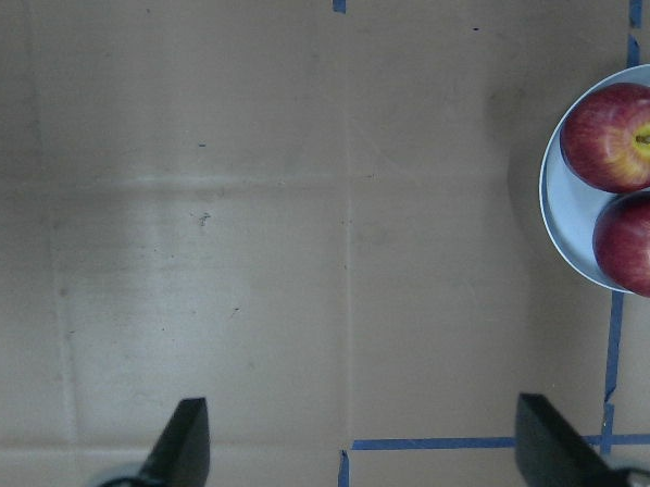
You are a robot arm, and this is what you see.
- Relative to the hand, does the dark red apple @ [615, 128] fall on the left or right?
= right
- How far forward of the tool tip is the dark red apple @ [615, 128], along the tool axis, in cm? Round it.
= 19
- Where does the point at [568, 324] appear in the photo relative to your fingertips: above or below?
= above
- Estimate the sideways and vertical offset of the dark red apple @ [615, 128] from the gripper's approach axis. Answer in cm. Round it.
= 19 to the right, 11 up
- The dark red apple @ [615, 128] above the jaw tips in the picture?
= yes
